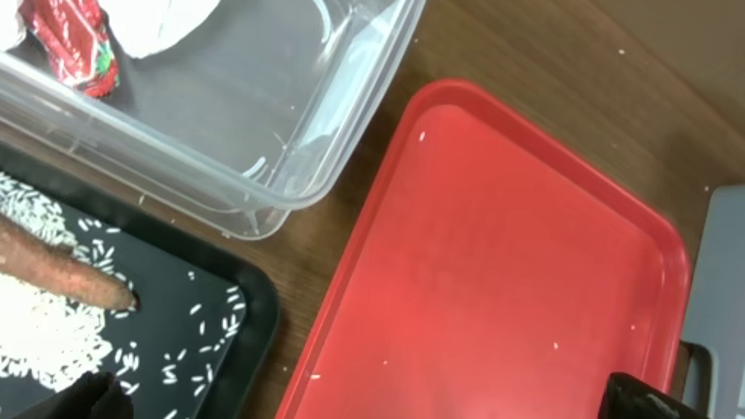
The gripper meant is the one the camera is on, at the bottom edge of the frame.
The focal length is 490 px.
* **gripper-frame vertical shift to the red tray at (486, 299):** 13 centimeters down
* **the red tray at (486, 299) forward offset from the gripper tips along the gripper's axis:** 22 centimeters
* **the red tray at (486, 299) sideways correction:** 9 centimeters right
